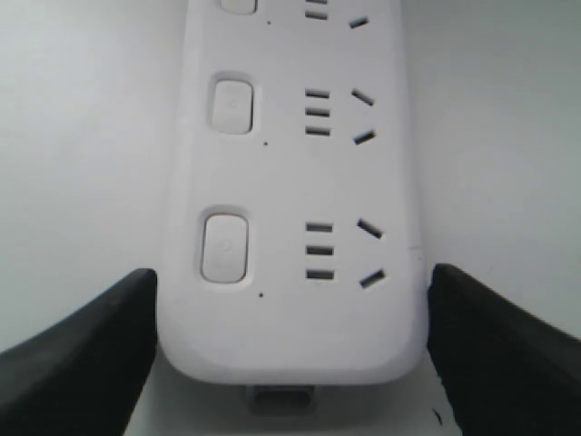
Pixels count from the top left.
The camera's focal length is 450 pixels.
[INFO] depth to the power strip at pixel (300, 182): 125 mm
[INFO] the point at (13, 322) z distance from camera: 127 mm
[INFO] which nearer the point at (201, 226) vs the point at (24, 104): The point at (201, 226)
[INFO] the point at (188, 74) distance from lens: 133 mm
